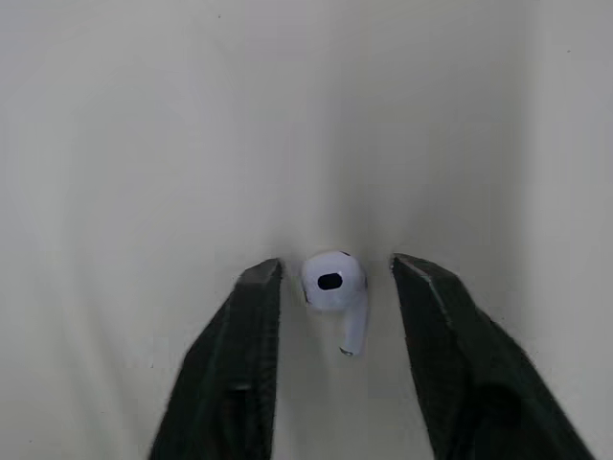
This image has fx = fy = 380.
Prompt: Please tell me the depth of the loose earbud at (332,286) as seen from the camera.
Response: 10.0 cm

Prompt: Quick check: how far is the loose earbud at (332,286) from pixel (515,182)?
Response: 5.5 cm

Prompt: From where this photo was taken, how far away is pixel (372,33)?
Response: 8.8 cm

Prompt: how much further is pixel (109,420) than pixel (305,130) from the cam
Response: 2.6 cm

